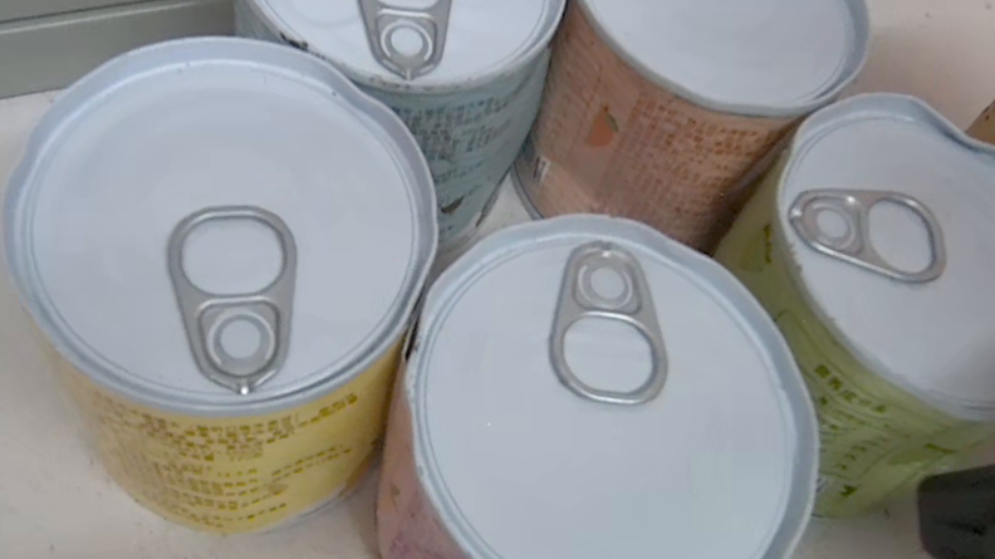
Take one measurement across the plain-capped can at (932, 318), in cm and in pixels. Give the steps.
Real size ~ 7.6 cm
Edge pixels: (847, 99), (980, 442)
Apparent size = sqrt((980 - 847)**2 + (442 - 99)**2) = 368 px
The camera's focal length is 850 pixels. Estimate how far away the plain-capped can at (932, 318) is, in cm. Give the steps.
Distance from the camera = focal length * real size / apparent size = 850 * 7.6 / 368 = 17.6 cm
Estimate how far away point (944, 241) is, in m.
0.18
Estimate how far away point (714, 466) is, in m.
0.15
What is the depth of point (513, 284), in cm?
15.6
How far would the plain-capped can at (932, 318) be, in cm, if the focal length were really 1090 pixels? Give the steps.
Distance from the camera = focal length * real size / apparent size = 1090 * 7.6 / 368 = 22.5 cm
